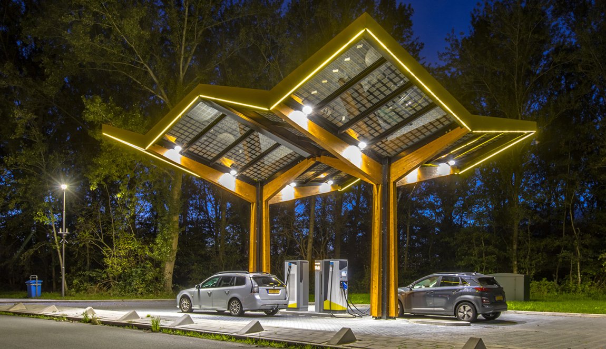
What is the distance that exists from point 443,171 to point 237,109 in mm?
7203

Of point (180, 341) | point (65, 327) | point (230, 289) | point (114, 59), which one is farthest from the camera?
point (114, 59)

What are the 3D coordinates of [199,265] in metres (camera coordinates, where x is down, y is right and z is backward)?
(6.13, -6.92, -38.59)

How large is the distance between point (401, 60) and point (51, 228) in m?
31.3

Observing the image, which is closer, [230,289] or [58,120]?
[230,289]

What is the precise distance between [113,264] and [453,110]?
24109 millimetres

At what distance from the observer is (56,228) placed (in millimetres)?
38438

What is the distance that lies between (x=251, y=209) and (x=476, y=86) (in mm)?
17406

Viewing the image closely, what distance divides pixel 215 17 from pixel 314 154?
648 inches

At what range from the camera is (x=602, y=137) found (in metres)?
30.1

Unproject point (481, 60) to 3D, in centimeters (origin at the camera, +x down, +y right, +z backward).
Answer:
(-634, 993, -3186)

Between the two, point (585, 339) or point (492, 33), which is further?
point (492, 33)

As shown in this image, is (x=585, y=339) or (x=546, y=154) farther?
(x=546, y=154)

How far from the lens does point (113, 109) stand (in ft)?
101

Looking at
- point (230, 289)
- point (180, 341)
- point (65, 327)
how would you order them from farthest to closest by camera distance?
point (230, 289), point (65, 327), point (180, 341)

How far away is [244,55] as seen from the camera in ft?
115

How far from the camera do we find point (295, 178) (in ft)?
67.8

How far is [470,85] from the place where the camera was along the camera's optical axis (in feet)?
109

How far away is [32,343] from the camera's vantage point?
1079cm

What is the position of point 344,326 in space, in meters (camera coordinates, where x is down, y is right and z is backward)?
(3.86, 1.05, -14.54)

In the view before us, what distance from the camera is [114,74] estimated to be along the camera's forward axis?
1281 inches

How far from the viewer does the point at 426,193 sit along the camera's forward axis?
136 feet

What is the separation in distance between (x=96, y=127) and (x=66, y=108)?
15.7ft
